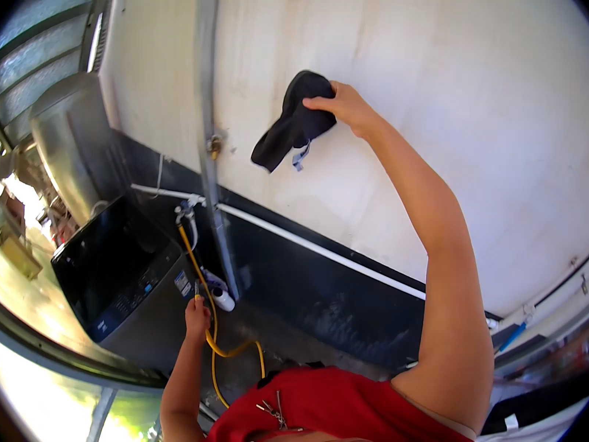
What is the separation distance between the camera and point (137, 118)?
2.677 ft

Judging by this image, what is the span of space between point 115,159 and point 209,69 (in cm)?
84.9

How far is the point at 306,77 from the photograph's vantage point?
1.091ft

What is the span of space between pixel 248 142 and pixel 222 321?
2071mm

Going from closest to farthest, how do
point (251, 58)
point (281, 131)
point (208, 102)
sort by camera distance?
point (281, 131) → point (251, 58) → point (208, 102)

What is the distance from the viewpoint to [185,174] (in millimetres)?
902

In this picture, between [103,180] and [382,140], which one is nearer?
[382,140]

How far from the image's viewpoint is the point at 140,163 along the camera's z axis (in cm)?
101.1

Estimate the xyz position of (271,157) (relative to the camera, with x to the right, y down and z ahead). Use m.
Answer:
(-0.050, -0.134, 0.464)

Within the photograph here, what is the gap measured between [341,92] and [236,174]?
478 millimetres

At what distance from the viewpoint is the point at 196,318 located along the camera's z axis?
499 millimetres

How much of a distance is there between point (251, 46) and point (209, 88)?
0.19m

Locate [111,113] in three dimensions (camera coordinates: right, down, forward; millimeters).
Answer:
(-1059, -596, 868)

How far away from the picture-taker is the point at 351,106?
30.8cm

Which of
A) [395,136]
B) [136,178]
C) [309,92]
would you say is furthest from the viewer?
[136,178]

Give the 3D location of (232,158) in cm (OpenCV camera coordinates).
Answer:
(-19.7, -19.8, 68.1)

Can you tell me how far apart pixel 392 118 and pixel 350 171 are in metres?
0.17

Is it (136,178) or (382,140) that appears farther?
(136,178)

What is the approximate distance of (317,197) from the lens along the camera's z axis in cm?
61.9

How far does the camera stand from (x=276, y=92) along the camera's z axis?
46.9cm

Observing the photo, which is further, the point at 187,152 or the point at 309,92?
the point at 187,152

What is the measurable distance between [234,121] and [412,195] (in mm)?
507

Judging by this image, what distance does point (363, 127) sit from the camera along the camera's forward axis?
31.8 cm
